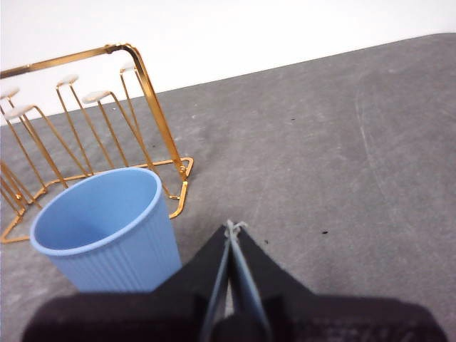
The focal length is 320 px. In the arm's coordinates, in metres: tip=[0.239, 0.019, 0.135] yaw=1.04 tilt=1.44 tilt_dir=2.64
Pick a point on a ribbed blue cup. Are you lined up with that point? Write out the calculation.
Ribbed blue cup: pixel (132, 251)
Spot straight below the gripper: below the picture
Error right in the picture ≈ -0.069 m
Error up in the picture ≈ 0.049 m
Picture right, in the arm's axes = (cos(yaw), sin(yaw)) = (cos(1.04), sin(1.04)) = (0.506, 0.862)
Picture up, in the arm's axes = (-sin(yaw), cos(yaw)) = (-0.862, 0.506)
Move = error right × picture right + error up × picture up = -0.069 × (0.506, 0.862) + 0.049 × (-0.862, 0.506) = (-0.077, -0.035) m
New position = tip + move = (0.239, 0.019) + (-0.077, -0.035) = (0.162, -0.016) m
Length of the move = √((-0.077)² + (-0.035)²) = 0.085 m
Lined up (within 0.02 m)? 0.085 ≥ 0.02, so no
